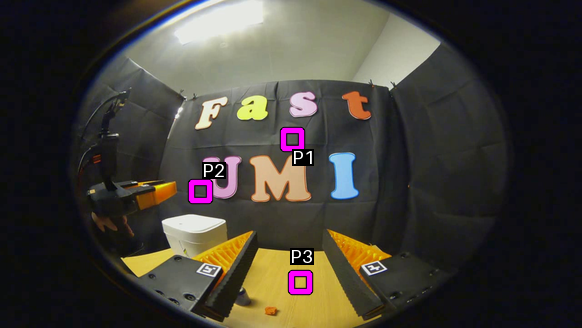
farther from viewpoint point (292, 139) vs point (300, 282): point (292, 139)
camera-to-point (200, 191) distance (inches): 36.0
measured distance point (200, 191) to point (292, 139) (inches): 29.0
